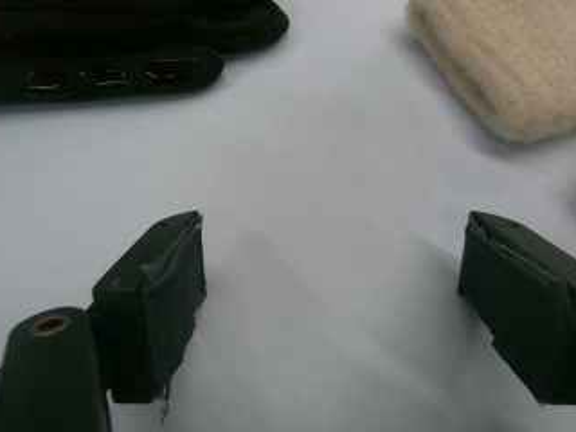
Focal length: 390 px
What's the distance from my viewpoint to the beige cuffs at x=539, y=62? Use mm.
122 millimetres
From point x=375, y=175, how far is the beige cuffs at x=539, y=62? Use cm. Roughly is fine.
6 centimetres
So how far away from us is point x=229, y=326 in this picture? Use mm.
101 millimetres
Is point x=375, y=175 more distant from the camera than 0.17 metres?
no
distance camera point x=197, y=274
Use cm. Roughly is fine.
9 centimetres
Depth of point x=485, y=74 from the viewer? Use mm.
124 millimetres
